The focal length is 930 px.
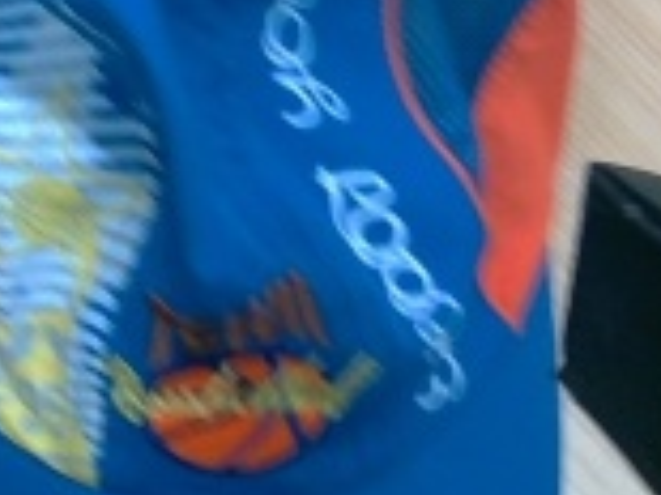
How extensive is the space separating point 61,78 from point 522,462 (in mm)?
139

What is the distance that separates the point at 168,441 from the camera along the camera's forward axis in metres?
0.159

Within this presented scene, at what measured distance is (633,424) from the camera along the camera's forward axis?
0.312ft

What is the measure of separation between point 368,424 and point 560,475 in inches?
2.89

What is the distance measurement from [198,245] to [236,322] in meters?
0.016

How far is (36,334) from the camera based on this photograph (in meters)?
0.156

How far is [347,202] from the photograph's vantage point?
0.515ft

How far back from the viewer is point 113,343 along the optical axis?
5.97 inches

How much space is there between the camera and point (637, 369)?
0.094m

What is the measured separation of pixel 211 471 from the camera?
16.3cm

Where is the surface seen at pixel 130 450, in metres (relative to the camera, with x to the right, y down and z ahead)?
(-0.035, 0.035, 0.160)

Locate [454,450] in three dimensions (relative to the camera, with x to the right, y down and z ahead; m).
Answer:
(0.026, 0.044, 0.216)

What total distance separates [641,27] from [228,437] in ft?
0.544

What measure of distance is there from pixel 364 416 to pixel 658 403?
0.082 metres

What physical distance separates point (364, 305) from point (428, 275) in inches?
0.56

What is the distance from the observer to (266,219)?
0.148 m

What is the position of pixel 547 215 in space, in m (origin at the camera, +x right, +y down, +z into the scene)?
(0.051, -0.008, 0.232)

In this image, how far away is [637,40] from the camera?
0.255m
